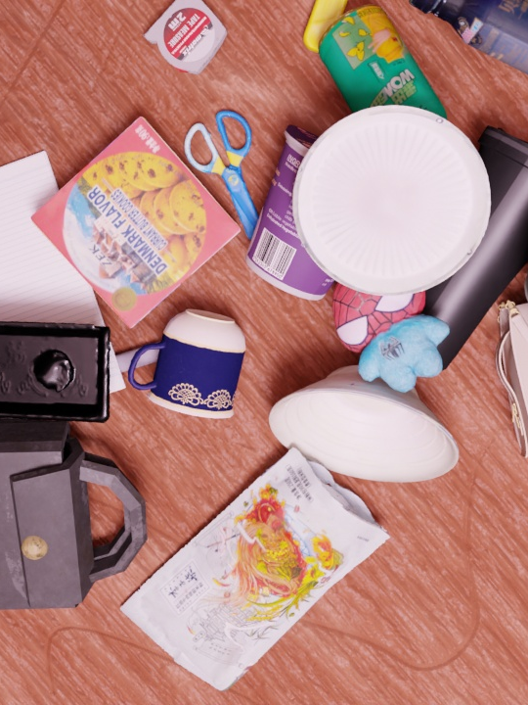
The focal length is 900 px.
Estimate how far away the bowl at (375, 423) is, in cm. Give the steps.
Opposite edges: (283, 397), (451, 469)
Real size: about 17.3 cm
Size in pixels = sqrt((451 - 283)^2 + (469 - 397)^2) = 183 px
Depth = focal length * real size / size in pixels = 900 * 17.3 / 183 = 85.1 cm
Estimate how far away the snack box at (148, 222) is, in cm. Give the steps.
Opposite edges: (85, 165), (188, 278)
Real size: about 14.6 cm
Size in pixels = sqrt((188 - 85)^2 + (278 - 165)^2) = 153 px
Depth = focal length * real size / size in pixels = 900 * 14.6 / 153 = 85.9 cm
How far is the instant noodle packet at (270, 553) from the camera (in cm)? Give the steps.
Opposite edges: (169, 656), (347, 488)
Real size: about 25.0 cm
Size in pixels = sqrt((347 - 169)^2 + (656 - 488)^2) = 245 px
Depth = focal length * real size / size in pixels = 900 * 25.0 / 245 = 91.8 cm
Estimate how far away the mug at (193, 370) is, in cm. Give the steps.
Opposite edges: (133, 352), (240, 375)
Real size: about 10.4 cm
Size in pixels = sqrt((240 - 133)^2 + (375 - 352)^2) = 109 px
Depth = focal length * real size / size in pixels = 900 * 10.4 / 109 = 85.9 cm
